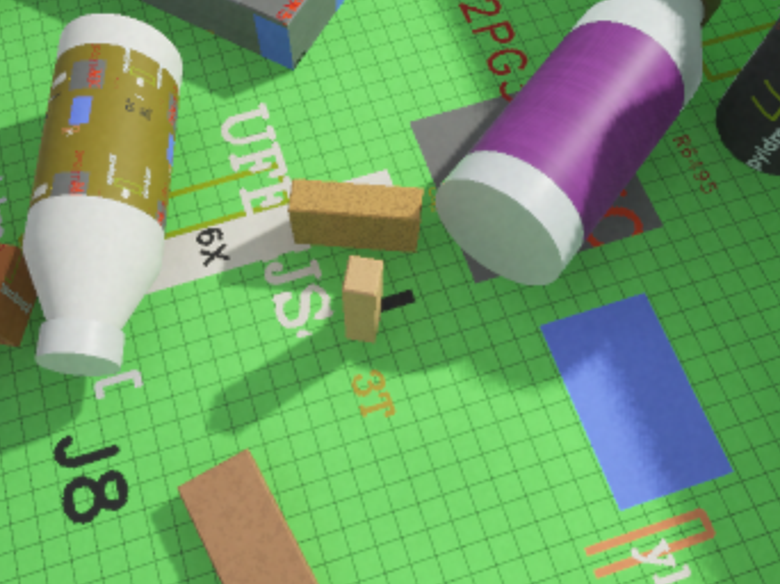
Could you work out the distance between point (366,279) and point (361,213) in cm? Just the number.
4.4

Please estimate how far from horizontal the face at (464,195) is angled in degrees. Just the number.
90

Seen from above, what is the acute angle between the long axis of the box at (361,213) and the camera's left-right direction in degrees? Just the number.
4

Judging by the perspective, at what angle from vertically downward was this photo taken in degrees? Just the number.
23

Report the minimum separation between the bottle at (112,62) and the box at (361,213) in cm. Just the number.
5.0

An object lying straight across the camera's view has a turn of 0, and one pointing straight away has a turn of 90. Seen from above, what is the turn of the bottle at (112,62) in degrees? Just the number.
89

